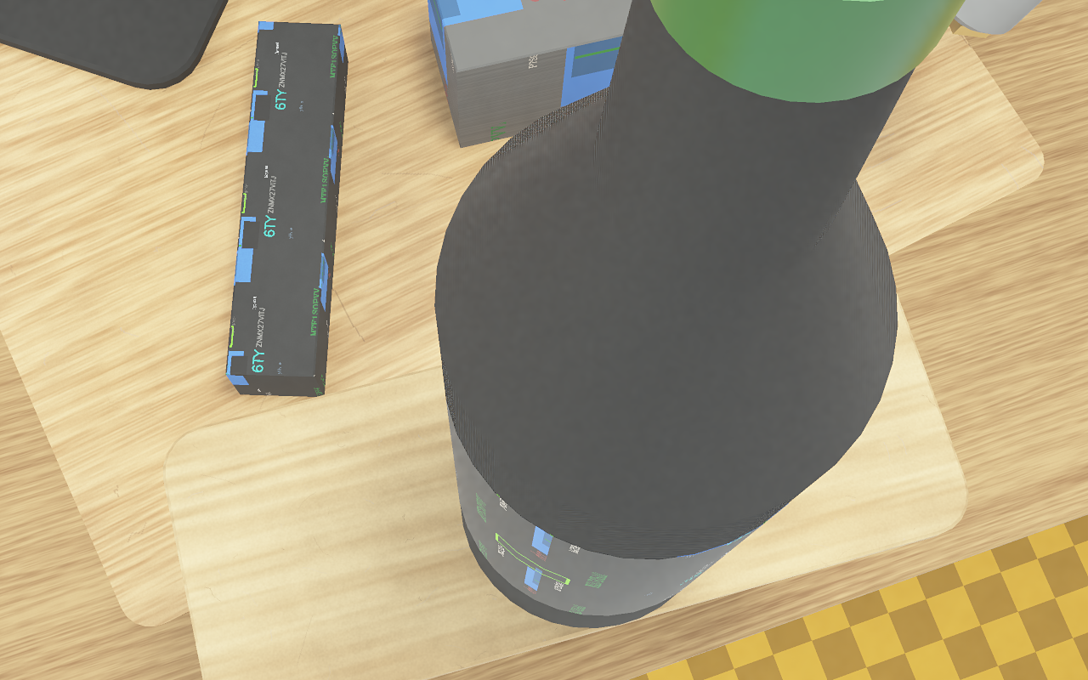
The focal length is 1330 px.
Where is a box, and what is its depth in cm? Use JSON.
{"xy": [289, 212], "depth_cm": 63.2}
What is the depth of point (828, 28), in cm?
10.7
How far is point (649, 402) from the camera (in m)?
0.183
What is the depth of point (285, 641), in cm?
38.0
